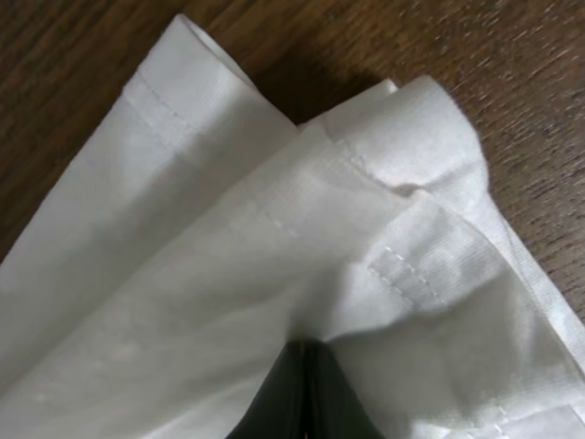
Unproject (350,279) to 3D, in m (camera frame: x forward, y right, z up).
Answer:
(0.089, 0.013, -0.014)

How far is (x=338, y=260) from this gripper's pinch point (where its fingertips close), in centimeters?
2.7

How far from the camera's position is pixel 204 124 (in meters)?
0.09

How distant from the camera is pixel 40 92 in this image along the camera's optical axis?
9.5 centimetres

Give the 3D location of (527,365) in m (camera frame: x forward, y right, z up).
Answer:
(0.085, 0.052, -0.032)

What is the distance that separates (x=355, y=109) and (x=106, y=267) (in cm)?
7.1

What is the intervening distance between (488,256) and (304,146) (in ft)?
0.15

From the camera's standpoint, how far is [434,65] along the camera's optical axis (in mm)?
78

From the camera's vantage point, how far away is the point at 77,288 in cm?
10.3

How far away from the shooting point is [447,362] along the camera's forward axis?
9.1 cm

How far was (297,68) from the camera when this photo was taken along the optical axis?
0.08m

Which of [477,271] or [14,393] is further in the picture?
[14,393]

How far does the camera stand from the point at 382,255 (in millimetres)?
86

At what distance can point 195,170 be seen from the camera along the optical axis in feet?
0.29

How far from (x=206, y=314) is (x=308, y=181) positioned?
0.04 metres

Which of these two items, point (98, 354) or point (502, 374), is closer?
point (502, 374)

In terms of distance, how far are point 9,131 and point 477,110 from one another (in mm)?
110

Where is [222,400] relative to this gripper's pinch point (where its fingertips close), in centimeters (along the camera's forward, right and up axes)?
(1.2, -2.2, -1.4)

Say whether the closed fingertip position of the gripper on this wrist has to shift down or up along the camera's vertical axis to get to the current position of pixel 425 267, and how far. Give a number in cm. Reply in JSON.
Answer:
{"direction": "up", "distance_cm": 2.4}

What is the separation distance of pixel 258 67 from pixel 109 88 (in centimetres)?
3.6

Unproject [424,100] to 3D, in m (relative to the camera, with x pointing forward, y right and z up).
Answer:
(0.076, 0.026, 0.023)

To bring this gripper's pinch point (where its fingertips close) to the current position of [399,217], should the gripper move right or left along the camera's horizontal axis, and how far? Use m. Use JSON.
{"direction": "right", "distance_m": 0.020}

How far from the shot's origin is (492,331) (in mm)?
87

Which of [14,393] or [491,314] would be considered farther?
[14,393]
